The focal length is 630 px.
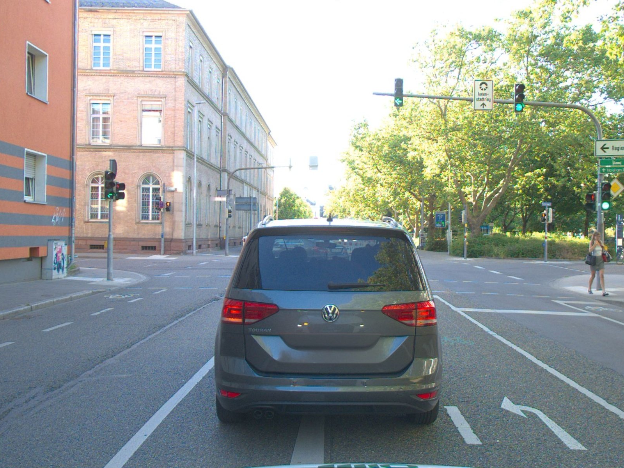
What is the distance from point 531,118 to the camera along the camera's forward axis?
40.6 meters

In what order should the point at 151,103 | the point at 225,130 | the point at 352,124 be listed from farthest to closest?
the point at 352,124 > the point at 225,130 > the point at 151,103

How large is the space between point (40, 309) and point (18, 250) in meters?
4.57

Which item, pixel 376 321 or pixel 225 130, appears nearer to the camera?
pixel 376 321

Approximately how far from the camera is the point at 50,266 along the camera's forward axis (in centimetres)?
1857

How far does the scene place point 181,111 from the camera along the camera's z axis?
3705cm

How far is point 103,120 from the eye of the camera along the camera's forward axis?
3752 cm

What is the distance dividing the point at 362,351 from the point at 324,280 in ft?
1.77

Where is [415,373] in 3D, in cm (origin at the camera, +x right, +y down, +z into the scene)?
(72, 92, 433)

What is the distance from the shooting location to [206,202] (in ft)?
143

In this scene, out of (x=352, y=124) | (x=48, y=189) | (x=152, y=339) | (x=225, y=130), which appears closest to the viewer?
(x=152, y=339)

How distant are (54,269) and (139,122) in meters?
20.1

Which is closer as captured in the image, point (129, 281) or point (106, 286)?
point (106, 286)

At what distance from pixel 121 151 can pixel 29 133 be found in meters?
20.3

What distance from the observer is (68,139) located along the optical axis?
19781 millimetres

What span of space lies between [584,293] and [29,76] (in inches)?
655

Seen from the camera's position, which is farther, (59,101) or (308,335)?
(59,101)

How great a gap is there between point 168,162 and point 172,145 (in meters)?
0.97

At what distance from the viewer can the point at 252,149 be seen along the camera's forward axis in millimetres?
65330

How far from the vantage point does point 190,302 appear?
14.2m

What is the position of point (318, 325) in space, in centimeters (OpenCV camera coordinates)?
(4, 60, 435)

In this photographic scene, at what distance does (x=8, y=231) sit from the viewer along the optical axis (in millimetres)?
16274

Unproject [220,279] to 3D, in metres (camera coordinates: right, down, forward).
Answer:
(-2.91, 1.38, 20.21)
